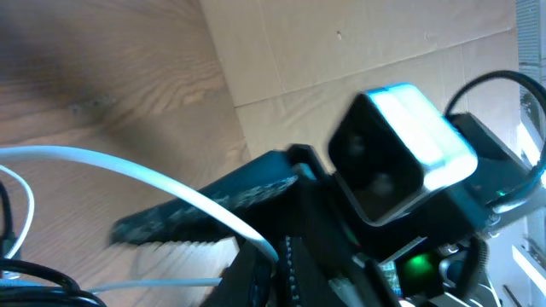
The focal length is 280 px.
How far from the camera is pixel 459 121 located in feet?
0.52

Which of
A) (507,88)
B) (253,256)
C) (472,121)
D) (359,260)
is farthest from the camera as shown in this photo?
(507,88)

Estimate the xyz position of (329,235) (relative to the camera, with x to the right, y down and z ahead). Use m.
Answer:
(0.025, 0.037, 0.126)

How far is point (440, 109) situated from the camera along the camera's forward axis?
2.560ft

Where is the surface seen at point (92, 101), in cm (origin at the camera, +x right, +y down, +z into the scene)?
(-26.9, -7.8, 40.6)

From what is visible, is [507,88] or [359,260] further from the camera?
[507,88]

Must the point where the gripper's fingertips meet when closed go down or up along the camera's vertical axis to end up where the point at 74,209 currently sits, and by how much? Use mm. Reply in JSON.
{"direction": "down", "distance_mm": 37}

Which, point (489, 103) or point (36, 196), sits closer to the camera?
point (36, 196)

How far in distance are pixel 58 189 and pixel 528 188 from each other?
440 millimetres

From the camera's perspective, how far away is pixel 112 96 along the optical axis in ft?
1.45

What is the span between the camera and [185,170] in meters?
0.59

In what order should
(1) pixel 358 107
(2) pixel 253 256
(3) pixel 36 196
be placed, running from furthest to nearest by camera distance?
1. (3) pixel 36 196
2. (1) pixel 358 107
3. (2) pixel 253 256

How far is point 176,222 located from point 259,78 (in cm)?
79.3

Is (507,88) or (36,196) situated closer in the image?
(36,196)

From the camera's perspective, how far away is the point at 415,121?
0.09 metres

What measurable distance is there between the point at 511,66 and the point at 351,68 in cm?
40.5

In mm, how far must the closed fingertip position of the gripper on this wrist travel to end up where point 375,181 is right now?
47

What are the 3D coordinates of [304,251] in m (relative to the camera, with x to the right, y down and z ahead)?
(0.009, 0.028, 0.079)

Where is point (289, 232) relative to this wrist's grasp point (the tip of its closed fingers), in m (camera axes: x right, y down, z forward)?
(0.008, 0.005, 0.041)

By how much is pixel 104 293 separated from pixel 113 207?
0.12 metres

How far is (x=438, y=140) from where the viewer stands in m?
0.09

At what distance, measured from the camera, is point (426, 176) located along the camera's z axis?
85 millimetres

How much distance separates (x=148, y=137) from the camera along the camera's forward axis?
50.4cm

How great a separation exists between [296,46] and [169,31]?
35.1 cm

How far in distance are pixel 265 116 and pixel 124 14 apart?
0.48 meters

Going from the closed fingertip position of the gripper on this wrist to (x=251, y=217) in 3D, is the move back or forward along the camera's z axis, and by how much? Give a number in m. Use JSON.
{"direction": "forward", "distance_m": 0.047}

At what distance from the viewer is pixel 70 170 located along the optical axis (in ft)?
1.17
